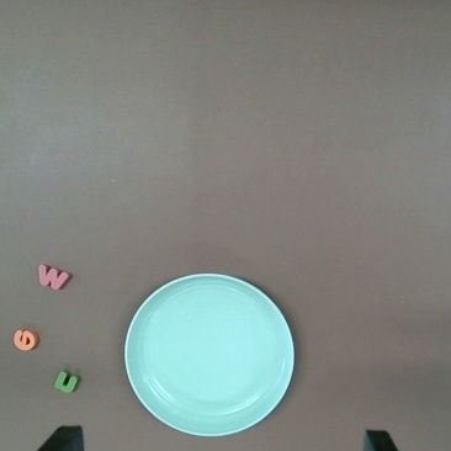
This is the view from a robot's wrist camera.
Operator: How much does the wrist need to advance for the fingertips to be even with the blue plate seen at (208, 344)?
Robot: Roughly 0.407 meters
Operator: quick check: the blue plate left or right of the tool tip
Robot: Left
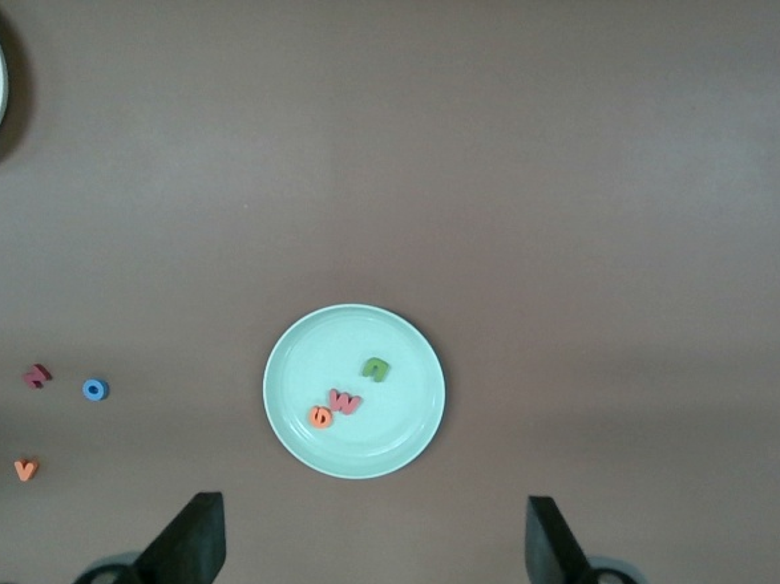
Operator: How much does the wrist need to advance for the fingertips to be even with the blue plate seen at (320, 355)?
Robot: Roughly 0.411 meters
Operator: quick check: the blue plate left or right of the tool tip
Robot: Left
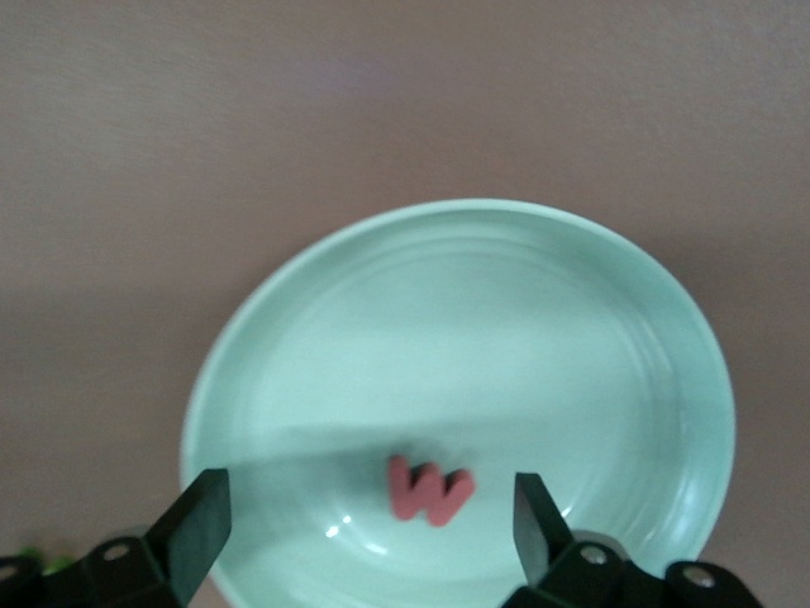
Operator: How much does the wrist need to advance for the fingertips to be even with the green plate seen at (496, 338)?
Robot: Roughly 0.027 meters
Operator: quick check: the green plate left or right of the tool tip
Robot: Right
